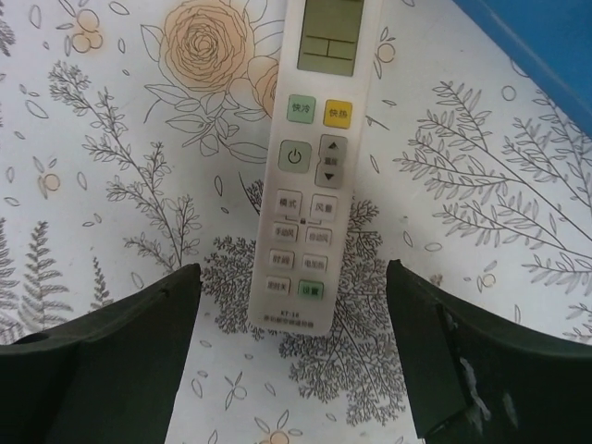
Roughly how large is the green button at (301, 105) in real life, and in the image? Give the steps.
True span ~ 1.0 cm
Endpoints: (299, 122), (303, 95)
Apparent span = sqrt((303 - 299)**2 + (122 - 95)**2) = 27 px
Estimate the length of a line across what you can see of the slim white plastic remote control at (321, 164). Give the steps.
True span ~ 3.4 cm
Endpoints: (268, 157), (355, 169)
Apparent span = sqrt((355 - 268)**2 + (169 - 157)**2) = 88 px
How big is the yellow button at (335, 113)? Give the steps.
True span ~ 1.0 cm
Endpoints: (324, 112), (351, 115)
Apparent span = sqrt((351 - 324)**2 + (115 - 112)**2) = 27 px
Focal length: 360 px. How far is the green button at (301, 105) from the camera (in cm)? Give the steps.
Distance = focal length * true span / apparent span = 360 * 1.0 / 27 = 13.3 cm
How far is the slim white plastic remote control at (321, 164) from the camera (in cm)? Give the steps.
Distance = focal length * true span / apparent span = 360 * 3.4 / 88 = 13.9 cm
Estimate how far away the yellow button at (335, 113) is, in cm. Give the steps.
Distance = focal length * true span / apparent span = 360 * 1.0 / 27 = 13.3 cm
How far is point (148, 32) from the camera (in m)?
0.153
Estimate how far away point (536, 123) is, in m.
0.154
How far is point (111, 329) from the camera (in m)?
0.082
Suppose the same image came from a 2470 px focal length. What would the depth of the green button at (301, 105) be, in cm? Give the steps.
Distance = focal length * true span / apparent span = 2470 * 1.0 / 27 = 91.5 cm
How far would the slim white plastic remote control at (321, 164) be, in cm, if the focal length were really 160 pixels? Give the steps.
Distance = focal length * true span / apparent span = 160 * 3.4 / 88 = 6.2 cm
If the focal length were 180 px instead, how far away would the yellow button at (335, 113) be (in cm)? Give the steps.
Distance = focal length * true span / apparent span = 180 * 1.0 / 27 = 6.7 cm
